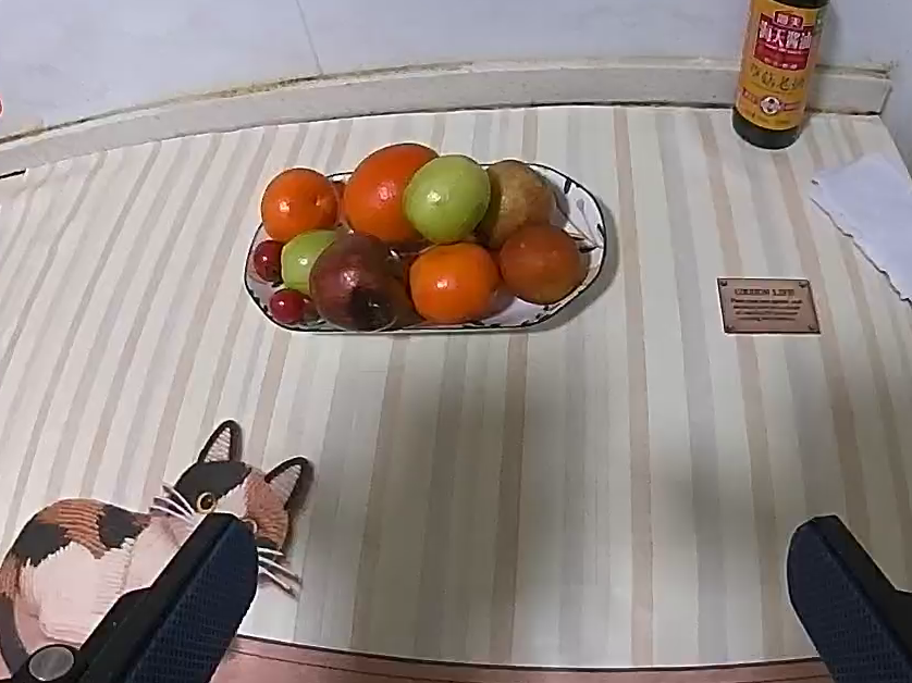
1. Can I get the width of the green apple at column 448, row 189?
1) 34.2 cm
2) 5.9 cm
3) 10.6 cm
4) 19.0 cm
2)
2. Does the bright orange at column 455, row 283 stretch wider than 9 cm?
1) Yes
2) No
2)
3. The plate at column 581, row 214 — depth?
1) 244.3 cm
2) 144.4 cm
3) 85.4 cm
4) 50.5 cm
4)
